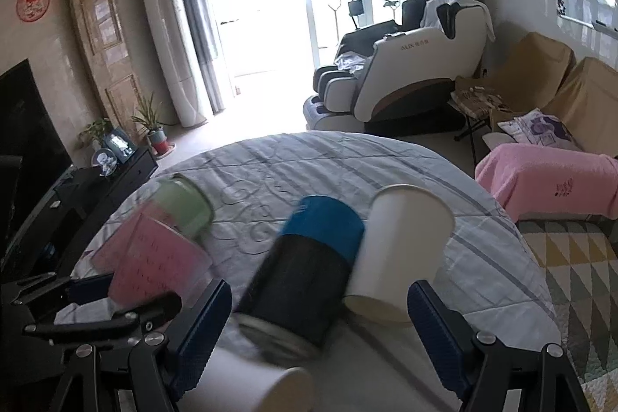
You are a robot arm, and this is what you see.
Operator: Do you know how wide the blue-and-black can is?
Robot: 60mm wide.
Operator: Say how far the blue-and-black can at (306, 277) is from the white paper cup at (398, 254).
Robot: Somewhere around 61mm.
